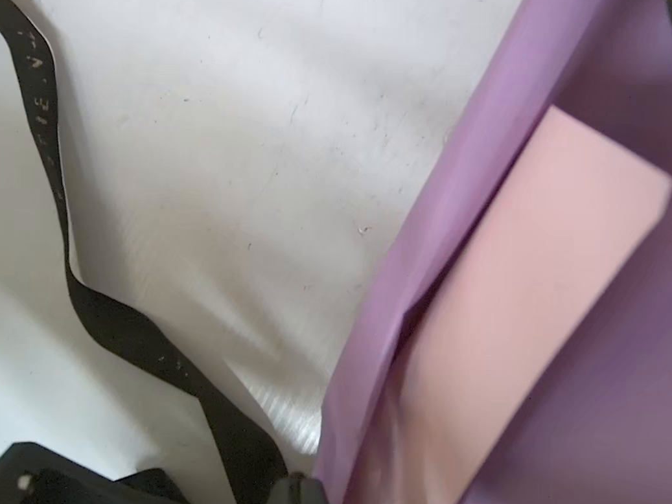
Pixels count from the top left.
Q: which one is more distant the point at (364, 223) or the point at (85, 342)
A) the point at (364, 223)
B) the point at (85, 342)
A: B
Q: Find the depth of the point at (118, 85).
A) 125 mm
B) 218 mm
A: B
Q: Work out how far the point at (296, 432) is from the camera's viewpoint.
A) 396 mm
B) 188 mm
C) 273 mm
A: B
